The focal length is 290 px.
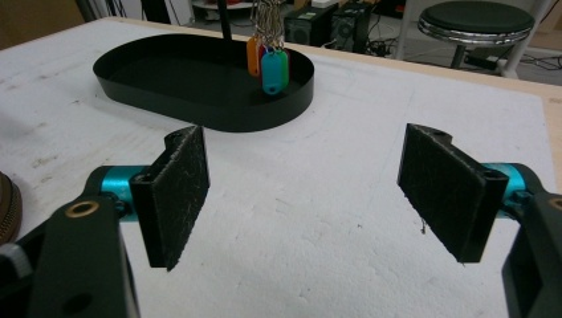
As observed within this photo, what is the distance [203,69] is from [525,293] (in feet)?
1.34

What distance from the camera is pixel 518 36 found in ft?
2.66

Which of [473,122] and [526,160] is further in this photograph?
[473,122]

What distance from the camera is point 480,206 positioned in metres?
0.07

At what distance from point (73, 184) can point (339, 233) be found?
0.743 feet

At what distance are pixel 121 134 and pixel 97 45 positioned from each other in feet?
1.03

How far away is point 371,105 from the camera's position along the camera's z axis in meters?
0.32

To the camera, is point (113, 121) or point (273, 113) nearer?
point (273, 113)

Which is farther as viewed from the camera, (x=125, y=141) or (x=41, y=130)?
(x=41, y=130)

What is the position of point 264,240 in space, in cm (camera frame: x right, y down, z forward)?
(-1.1, 5.6, 19.6)

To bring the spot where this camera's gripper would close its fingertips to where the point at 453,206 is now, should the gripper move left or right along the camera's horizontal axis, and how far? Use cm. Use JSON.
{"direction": "right", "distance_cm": 4.1}

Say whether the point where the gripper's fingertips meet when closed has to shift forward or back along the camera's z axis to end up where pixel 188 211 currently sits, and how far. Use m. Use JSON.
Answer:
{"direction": "back", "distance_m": 0.023}

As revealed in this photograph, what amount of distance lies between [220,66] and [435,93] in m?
0.28

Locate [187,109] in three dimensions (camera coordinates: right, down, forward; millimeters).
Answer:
(-95, -50, 295)

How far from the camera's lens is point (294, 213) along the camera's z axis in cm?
21.2

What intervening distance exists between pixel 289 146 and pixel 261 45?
11.5 centimetres

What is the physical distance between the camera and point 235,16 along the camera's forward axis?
276.0cm

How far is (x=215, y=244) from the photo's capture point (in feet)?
0.64

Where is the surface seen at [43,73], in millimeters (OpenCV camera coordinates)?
(-357, -128, 430)

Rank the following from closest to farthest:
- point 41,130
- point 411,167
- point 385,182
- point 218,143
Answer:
point 411,167 < point 385,182 < point 218,143 < point 41,130

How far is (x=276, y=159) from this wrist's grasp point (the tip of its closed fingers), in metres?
0.14

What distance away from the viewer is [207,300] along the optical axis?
0.552ft

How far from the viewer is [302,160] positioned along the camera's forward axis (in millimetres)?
254

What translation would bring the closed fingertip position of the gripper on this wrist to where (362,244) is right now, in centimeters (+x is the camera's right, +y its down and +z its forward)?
(4.5, 5.0, 7.8)

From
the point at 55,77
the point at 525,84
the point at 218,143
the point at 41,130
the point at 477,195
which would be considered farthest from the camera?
the point at 55,77

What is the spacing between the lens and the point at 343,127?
11.33 inches

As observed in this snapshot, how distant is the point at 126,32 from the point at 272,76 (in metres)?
0.41
